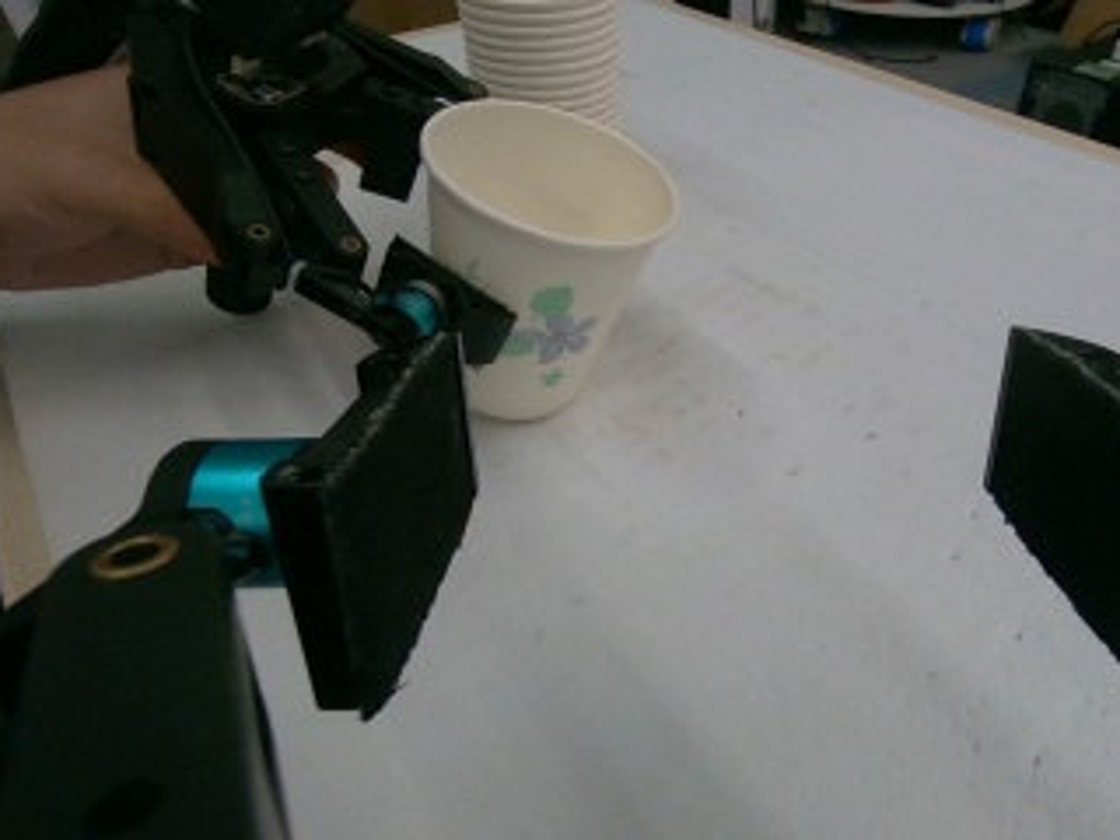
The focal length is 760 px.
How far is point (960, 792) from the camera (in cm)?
16.8
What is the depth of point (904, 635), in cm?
19.7
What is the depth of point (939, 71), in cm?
254.2
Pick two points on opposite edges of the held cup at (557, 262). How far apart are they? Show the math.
Real span ≈ 9.7 cm
Edges: (542, 105), (571, 401)
Span in the image = sqrt((571 - 542)^2 + (401 - 105)^2) = 297 px
